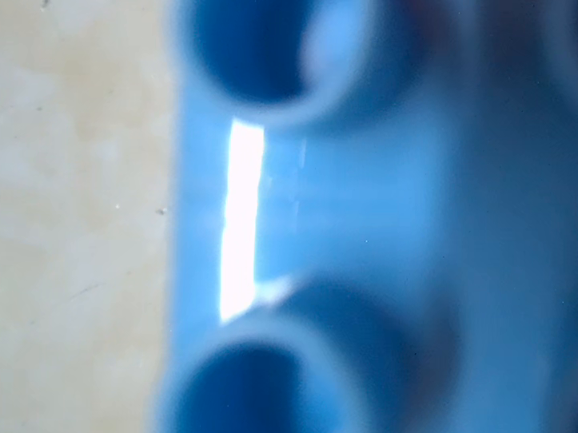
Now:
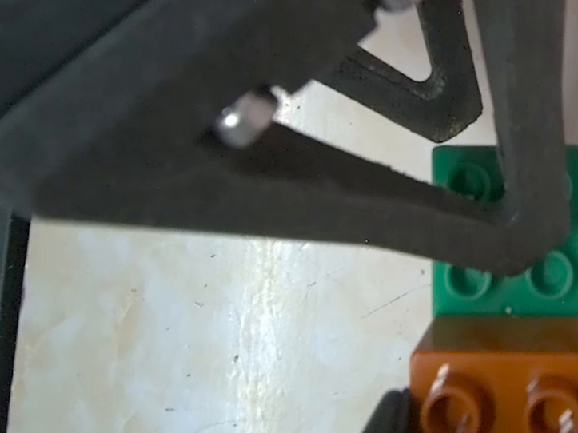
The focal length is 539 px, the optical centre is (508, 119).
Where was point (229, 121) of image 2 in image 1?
moved
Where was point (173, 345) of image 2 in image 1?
out of view
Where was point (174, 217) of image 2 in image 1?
moved
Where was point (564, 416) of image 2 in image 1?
moved
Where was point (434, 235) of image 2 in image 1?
moved
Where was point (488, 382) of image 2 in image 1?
moved
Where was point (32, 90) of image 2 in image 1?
moved
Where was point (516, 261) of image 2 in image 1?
moved
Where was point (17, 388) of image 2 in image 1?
out of view
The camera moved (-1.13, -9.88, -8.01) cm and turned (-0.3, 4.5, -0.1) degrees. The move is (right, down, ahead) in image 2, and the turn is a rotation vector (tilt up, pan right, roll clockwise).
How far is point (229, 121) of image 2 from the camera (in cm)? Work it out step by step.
In image 1: it moved, so can't triangulate
Depth by eye: about 5.9 cm
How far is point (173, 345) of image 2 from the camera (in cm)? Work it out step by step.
In image 1: out of view, so can't triangulate
Depth by eye: about 18.2 cm
